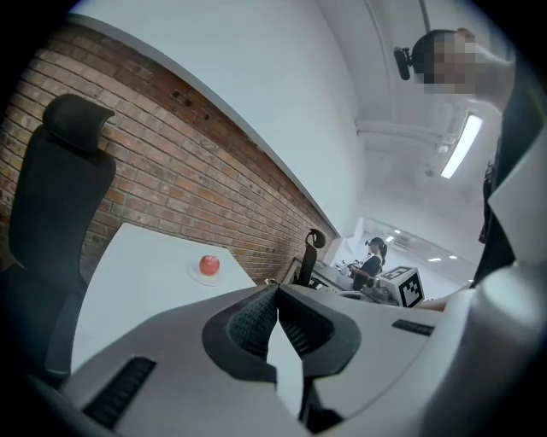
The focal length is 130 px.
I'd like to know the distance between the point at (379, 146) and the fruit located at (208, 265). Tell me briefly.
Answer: approx 299.7 cm
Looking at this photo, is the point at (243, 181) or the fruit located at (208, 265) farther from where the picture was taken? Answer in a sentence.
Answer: The point at (243, 181) is the more distant one.
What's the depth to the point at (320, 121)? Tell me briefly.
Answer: Somewhere near 91.1 cm.
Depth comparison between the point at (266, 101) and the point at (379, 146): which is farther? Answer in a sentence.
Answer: The more distant is the point at (379, 146).
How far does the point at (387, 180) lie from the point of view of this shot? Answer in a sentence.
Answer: I'd say 253.1 cm.
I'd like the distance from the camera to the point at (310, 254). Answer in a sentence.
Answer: It's roughly 113.0 cm from the lens.
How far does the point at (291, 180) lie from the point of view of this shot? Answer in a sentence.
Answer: That's 111.6 cm.
